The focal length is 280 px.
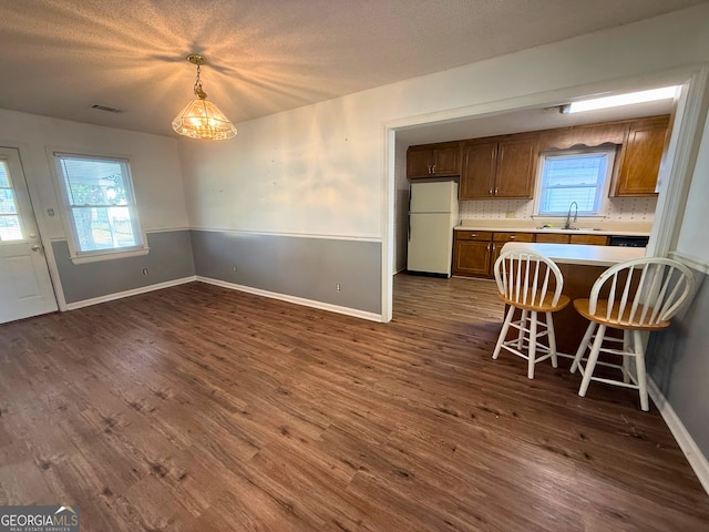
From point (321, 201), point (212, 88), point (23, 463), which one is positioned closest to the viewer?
point (23, 463)

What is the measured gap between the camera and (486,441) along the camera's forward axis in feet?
5.40

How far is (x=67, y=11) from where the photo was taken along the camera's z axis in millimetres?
1641

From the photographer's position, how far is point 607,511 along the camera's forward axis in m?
1.26

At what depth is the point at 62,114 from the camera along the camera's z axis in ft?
11.4

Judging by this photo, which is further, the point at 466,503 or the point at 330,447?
the point at 330,447

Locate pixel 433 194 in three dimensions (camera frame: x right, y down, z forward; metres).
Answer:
(1.40, -1.26, 4.98)

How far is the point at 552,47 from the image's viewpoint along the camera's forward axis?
207 cm

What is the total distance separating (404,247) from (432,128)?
7.73ft

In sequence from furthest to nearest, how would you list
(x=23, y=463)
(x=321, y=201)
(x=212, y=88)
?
(x=321, y=201), (x=212, y=88), (x=23, y=463)

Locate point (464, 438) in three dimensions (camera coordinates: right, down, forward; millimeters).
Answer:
(653, 1021, 1671)

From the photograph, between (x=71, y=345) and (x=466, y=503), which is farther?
(x=71, y=345)

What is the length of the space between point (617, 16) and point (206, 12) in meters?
2.54

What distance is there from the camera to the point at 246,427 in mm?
1794

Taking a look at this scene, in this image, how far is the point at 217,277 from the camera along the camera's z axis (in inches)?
195

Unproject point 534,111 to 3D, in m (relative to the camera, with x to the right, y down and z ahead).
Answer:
(2.24, -1.92, 3.50)

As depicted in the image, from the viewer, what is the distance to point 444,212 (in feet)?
16.2

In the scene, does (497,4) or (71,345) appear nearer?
(497,4)

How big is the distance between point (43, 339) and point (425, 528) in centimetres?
402

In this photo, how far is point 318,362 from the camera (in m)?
2.49

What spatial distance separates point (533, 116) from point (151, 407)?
512cm

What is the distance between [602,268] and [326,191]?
9.11ft

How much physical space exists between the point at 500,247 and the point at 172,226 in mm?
5607
